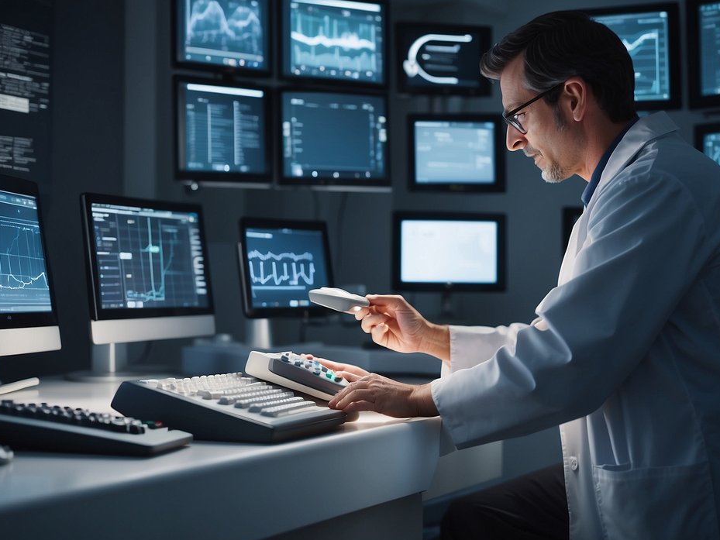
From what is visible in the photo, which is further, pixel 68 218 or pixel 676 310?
pixel 68 218

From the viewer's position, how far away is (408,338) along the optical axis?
1642 mm

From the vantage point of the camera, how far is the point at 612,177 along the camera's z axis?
1353mm

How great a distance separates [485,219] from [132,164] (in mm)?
1219

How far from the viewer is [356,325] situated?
2863mm

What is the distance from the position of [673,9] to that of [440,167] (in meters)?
0.92

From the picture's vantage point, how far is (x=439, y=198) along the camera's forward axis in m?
3.34

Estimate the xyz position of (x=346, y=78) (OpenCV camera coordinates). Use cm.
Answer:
(-4, -63, 255)

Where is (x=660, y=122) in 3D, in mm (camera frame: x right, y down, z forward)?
(558, -275, 1428)

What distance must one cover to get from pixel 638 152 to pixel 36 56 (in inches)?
63.9

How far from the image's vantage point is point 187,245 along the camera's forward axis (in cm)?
209

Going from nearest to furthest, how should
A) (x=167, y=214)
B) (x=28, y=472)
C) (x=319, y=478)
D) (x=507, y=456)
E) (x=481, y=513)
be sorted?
(x=28, y=472) < (x=319, y=478) < (x=481, y=513) < (x=167, y=214) < (x=507, y=456)

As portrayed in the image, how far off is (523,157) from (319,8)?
1.16 metres

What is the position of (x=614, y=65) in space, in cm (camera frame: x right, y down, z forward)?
(48, -38, 144)

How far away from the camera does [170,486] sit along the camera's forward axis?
91cm

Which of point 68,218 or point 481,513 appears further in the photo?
point 68,218

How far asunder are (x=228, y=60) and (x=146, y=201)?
62cm

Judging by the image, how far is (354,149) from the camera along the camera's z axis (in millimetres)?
2549

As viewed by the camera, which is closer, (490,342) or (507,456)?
(490,342)

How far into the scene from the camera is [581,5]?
10.3 ft

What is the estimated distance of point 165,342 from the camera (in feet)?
8.36

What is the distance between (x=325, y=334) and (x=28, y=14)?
156 cm

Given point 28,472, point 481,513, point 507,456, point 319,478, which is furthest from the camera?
point 507,456
